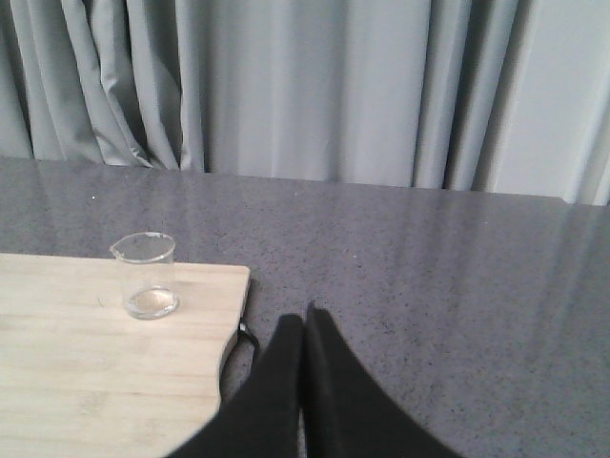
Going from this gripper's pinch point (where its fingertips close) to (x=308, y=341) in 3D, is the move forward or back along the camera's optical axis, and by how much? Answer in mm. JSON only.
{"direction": "back", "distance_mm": 20}

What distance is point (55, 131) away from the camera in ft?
2.49

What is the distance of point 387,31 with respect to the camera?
67.7cm

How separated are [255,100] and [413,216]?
0.31 meters

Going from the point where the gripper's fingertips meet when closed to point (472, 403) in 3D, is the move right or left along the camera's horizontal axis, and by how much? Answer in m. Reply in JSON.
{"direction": "right", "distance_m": 0.124}

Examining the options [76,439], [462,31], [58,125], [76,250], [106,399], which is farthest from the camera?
[58,125]

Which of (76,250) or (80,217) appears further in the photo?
(80,217)

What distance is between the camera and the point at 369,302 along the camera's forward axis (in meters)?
0.47

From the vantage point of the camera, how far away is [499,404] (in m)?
0.36

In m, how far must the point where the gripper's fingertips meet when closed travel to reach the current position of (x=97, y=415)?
0.25

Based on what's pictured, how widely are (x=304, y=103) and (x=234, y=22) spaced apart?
0.16 m

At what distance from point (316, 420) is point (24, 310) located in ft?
1.31

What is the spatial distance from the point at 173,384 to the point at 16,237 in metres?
0.34

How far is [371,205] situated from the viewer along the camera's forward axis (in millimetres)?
689

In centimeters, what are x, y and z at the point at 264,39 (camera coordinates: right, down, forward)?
(-6.6, -26.8, 70.4)

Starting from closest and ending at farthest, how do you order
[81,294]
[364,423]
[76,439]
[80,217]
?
[364,423] < [76,439] < [81,294] < [80,217]

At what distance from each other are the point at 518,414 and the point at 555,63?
1.736 ft

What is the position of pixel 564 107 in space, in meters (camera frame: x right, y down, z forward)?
(0.381, -0.165, 0.701)

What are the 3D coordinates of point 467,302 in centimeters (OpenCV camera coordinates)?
(16.2, 8.6, 47.9)

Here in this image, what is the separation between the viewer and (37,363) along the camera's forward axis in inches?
13.67

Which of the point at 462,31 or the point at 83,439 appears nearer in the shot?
the point at 83,439

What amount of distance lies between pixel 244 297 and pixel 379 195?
35.6 cm

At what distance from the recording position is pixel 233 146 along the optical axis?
2.576ft

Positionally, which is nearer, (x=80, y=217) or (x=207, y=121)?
(x=80, y=217)

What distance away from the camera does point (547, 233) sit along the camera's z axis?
638 millimetres

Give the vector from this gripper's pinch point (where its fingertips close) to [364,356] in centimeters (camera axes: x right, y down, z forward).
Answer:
(4.7, 8.5, 28.1)

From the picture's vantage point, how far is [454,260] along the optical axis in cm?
55.9
